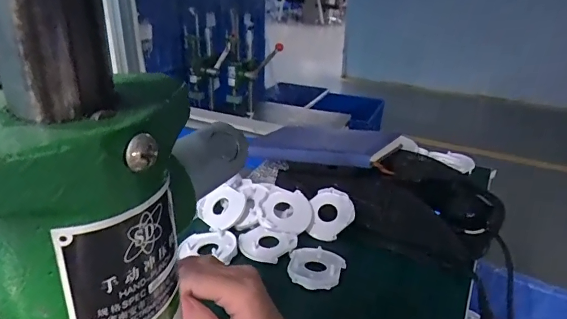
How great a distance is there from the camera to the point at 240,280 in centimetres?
26.5

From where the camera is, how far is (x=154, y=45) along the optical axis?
5.090 feet

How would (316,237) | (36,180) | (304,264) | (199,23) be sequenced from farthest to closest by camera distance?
(199,23)
(316,237)
(304,264)
(36,180)

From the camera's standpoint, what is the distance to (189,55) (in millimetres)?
1551

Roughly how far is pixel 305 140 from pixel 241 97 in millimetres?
946

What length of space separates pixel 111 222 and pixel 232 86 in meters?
1.500

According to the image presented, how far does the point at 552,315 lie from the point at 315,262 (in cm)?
52.7

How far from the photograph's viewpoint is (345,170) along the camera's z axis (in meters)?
0.543

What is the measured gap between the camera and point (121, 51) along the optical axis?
99.2cm

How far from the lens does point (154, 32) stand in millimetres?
1533

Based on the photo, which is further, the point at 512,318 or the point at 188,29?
the point at 188,29

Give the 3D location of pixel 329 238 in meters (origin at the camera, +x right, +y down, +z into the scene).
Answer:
(0.059, 0.101, 0.524)

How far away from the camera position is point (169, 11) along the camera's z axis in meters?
1.488

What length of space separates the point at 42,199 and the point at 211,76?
1541 mm

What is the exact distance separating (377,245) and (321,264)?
7.8 cm

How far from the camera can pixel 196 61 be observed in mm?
1555

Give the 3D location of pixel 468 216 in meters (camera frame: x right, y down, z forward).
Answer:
(0.247, 0.076, 0.546)

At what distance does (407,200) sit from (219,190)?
249 mm

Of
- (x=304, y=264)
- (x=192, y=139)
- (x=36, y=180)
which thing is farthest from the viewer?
(x=304, y=264)

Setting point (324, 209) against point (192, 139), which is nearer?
point (192, 139)

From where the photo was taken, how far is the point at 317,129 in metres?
0.679

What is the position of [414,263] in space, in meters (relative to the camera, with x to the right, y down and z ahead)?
(0.158, 0.125, 0.492)
